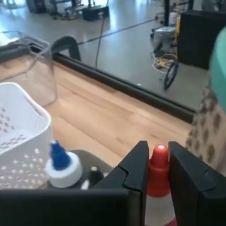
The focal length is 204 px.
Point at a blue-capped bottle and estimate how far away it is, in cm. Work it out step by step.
Location: (61, 165)
Opposite edges: (45, 164), (81, 164)
Apparent span = 81 − 45 = 36 px
True span ≈ 3.0 cm
Depth = focal length × true span ÷ apparent span = 204 × 3.0 ÷ 36 = 17.0 cm
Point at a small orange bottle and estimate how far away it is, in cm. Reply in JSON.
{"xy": [158, 179], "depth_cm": 9.1}
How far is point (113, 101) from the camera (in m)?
0.41
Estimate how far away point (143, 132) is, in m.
0.34
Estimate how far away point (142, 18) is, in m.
4.15
